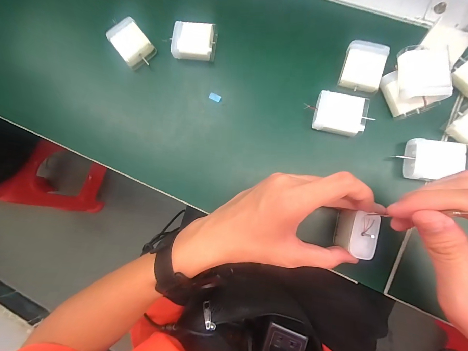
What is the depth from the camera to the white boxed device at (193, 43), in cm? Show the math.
Opposite edges: (170, 39), (216, 39)
Actual size across the view ≈ 5.6 cm
Apparent size = 216 − 170 = 46 px
Focal length ≈ 220 px
Distance = focal length × actual size ÷ apparent size = 220 × 5.6 ÷ 46 = 26.8 cm
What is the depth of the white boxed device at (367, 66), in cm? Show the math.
Opposite edges: (369, 41), (356, 91)
Actual size across the view ≈ 5.7 cm
Apparent size = √((369 − 356)² + (91 − 41)²) = 52 px
Distance = focal length × actual size ÷ apparent size = 220 × 5.7 ÷ 52 = 24.1 cm
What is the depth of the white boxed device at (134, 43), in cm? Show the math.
Opposite edges: (117, 23), (149, 65)
Actual size across the view ≈ 6.7 cm
Apparent size = √((149 − 117)² + (65 − 23)²) = 53 px
Distance = focal length × actual size ÷ apparent size = 220 × 6.7 ÷ 53 = 27.8 cm
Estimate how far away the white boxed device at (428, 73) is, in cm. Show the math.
Opposite edges: (397, 73), (450, 73)
Actual size across the view ≈ 5.3 cm
Apparent size = 450 − 397 = 53 px
Distance = focal length × actual size ÷ apparent size = 220 × 5.3 ÷ 53 = 22.0 cm
